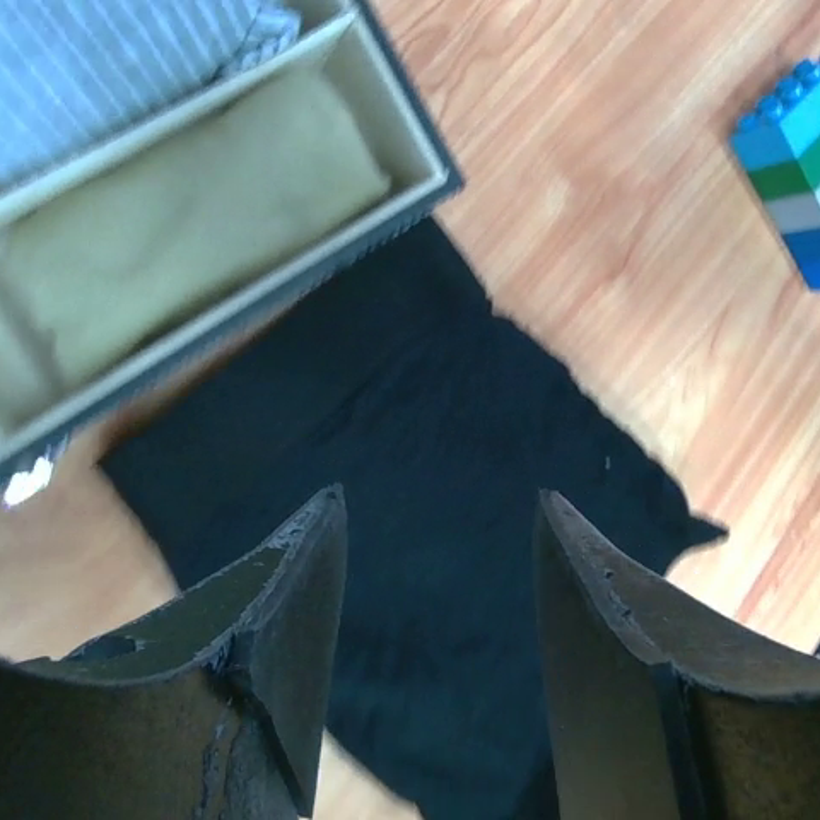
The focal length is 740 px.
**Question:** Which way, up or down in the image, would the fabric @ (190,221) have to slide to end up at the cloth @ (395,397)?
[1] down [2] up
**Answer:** [1] down

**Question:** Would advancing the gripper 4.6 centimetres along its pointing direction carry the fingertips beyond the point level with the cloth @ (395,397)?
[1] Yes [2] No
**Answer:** [2] No

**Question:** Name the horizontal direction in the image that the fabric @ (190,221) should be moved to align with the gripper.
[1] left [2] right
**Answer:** [2] right

